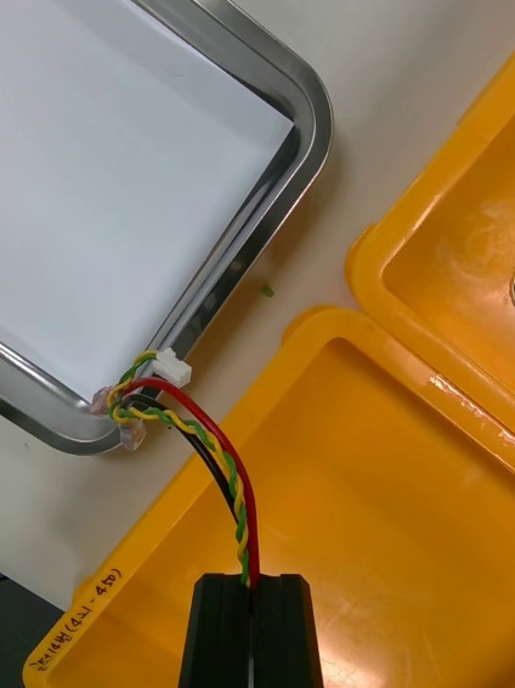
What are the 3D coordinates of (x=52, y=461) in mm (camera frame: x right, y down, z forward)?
(-141, 81, 327)

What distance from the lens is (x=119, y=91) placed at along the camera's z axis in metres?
0.27

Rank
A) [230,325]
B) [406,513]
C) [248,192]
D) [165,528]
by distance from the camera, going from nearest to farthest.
[165,528] < [248,192] < [230,325] < [406,513]

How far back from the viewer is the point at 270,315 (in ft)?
0.99

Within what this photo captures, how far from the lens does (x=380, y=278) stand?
0.23 m

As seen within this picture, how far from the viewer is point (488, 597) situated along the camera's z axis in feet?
1.12

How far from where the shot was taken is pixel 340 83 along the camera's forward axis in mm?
273

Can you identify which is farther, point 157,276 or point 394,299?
point 157,276

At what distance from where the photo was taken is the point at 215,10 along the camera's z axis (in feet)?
0.78

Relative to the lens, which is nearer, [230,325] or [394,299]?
[394,299]

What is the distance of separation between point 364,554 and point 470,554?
7.5 centimetres

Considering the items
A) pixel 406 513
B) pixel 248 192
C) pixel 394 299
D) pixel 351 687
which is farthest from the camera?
pixel 351 687

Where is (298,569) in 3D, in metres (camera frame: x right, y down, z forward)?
(0.029, 0.162, 0.339)

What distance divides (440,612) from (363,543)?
8.3cm

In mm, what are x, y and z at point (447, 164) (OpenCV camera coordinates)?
(86, -81, 217)

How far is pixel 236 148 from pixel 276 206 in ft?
0.16

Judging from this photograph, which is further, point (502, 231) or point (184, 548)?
point (184, 548)

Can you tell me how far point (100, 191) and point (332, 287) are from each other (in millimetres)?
150

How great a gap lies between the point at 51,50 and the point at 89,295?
0.452ft

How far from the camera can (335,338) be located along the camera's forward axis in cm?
23.6

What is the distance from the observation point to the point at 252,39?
23.8cm

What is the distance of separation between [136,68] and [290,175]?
0.11 m

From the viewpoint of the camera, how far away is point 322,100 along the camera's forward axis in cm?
24.4
